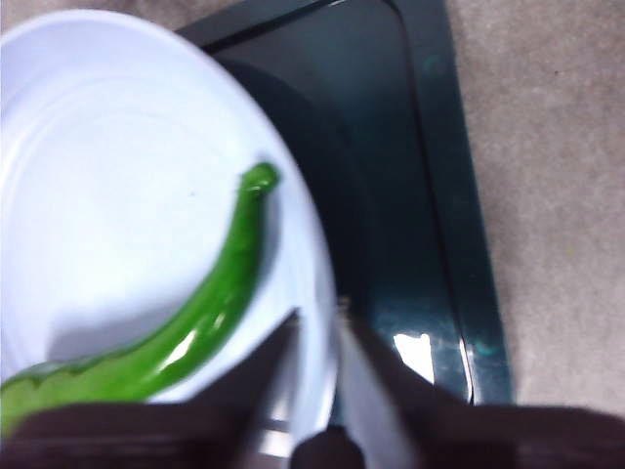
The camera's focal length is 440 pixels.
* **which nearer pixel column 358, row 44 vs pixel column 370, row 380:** pixel column 370, row 380
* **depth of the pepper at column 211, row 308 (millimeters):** 142
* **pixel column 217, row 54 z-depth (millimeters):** 162
